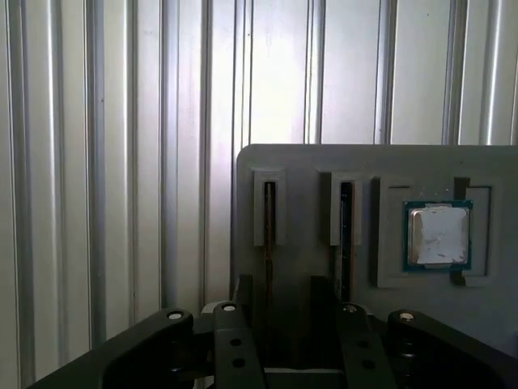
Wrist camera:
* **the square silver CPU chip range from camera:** 16.2 centimetres
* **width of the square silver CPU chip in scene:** 3.2 centimetres
